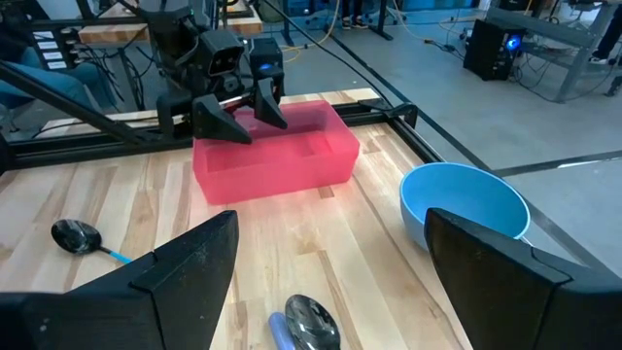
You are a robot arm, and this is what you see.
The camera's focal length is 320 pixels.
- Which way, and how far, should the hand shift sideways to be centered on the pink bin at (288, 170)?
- 4.4 centimetres left
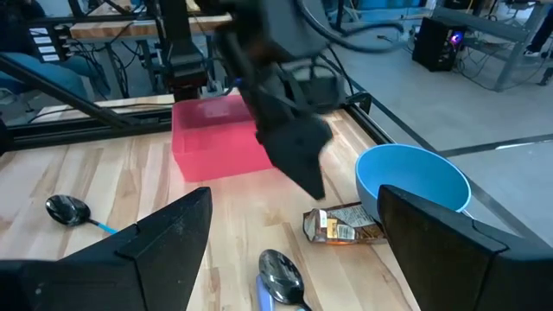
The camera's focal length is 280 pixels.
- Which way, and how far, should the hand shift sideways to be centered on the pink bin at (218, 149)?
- 10.2 centimetres left
